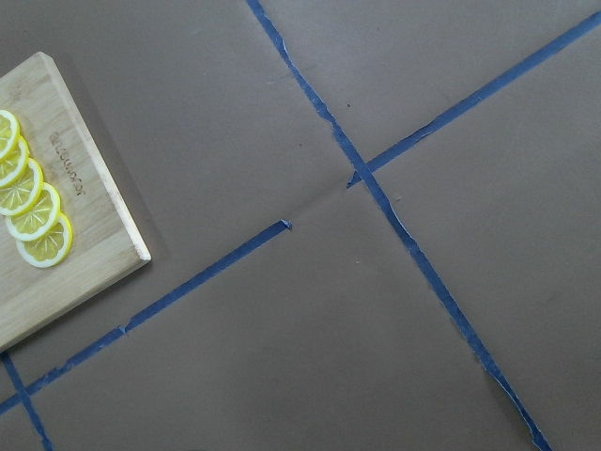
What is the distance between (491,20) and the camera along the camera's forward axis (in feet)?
1.215

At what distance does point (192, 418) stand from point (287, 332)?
0.395 ft

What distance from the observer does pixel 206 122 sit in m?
0.412

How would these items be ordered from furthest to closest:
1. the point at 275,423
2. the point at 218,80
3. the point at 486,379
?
1. the point at 218,80
2. the point at 275,423
3. the point at 486,379

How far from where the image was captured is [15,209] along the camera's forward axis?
1.357 ft

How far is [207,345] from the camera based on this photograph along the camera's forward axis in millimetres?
398

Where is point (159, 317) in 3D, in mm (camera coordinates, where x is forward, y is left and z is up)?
(408, 134, -87)

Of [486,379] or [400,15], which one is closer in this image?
[486,379]

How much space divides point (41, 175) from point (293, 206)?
246mm

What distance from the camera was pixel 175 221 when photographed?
41.1cm

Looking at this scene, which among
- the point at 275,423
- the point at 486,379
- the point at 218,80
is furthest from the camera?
the point at 218,80

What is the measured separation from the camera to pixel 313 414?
1.237 feet

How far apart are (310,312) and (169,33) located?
301 mm

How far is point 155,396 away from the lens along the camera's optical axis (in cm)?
40.4

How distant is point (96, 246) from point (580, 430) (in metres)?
0.440

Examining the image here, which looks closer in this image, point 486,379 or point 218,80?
point 486,379

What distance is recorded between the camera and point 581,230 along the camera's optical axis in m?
0.347

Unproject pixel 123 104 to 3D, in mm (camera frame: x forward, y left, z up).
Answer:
(429, 176, 118)

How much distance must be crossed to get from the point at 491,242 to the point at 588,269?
7.5cm

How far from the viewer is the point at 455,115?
1.216 ft

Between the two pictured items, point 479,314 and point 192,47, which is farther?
point 192,47

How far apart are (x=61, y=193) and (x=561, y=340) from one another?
459 mm

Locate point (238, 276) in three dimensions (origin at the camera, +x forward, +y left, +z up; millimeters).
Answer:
(397, 57, -48)
